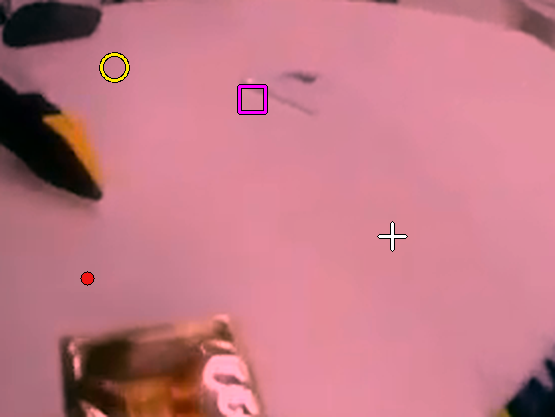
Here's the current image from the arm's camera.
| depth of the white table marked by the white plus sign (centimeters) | 20.0 |
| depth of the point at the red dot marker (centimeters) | 15.0 |
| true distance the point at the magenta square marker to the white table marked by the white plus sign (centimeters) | 13.4 |
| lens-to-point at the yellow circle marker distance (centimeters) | 29.2 |
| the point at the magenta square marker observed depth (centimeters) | 27.6 |
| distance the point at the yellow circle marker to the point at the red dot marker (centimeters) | 20.3 |
